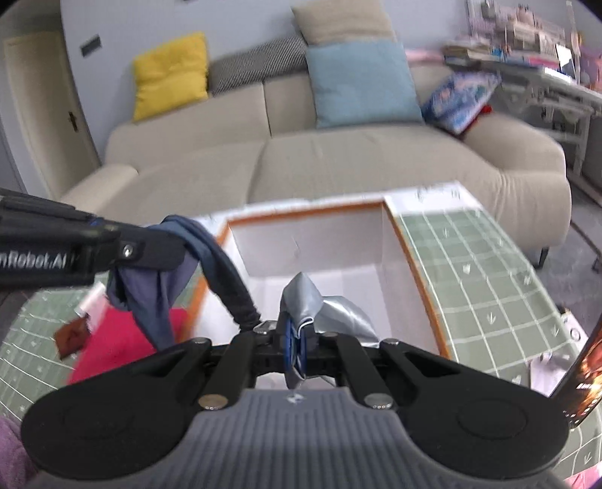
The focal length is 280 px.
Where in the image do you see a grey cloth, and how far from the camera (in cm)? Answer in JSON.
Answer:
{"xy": [331, 314], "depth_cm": 13.9}

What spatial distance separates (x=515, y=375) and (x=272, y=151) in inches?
35.35

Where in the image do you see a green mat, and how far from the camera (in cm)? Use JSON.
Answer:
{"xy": [489, 271], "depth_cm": 35.1}

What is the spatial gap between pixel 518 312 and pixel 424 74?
116.9 cm

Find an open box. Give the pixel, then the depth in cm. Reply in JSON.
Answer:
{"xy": [414, 278], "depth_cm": 24.2}

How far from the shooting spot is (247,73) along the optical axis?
42.43 inches

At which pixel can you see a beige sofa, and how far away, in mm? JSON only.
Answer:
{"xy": [339, 166], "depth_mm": 717}

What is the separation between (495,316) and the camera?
292 mm

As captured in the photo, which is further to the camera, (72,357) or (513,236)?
(513,236)

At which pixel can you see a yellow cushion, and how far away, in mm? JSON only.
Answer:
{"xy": [169, 75], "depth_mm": 1085}

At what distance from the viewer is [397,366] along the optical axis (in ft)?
0.253

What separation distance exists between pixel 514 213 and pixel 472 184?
168 millimetres

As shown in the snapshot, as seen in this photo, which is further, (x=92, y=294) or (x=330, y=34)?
(x=330, y=34)

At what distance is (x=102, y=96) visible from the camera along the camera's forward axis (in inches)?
47.58

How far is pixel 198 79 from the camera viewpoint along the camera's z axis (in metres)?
1.107

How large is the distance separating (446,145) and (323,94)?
518mm

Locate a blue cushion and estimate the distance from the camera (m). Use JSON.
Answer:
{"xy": [361, 83], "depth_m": 0.938}

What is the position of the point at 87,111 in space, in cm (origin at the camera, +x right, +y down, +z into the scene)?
(-135.2, -91.6, 125.7)

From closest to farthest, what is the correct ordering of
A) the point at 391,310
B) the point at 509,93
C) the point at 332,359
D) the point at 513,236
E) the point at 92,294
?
1. the point at 332,359
2. the point at 391,310
3. the point at 92,294
4. the point at 513,236
5. the point at 509,93

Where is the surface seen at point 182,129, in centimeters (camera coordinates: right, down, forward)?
(-54.5, -59.3, 116.8)

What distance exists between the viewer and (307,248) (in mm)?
388

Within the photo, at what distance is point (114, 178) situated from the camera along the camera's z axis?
1121mm

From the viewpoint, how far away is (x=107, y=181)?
1081 millimetres
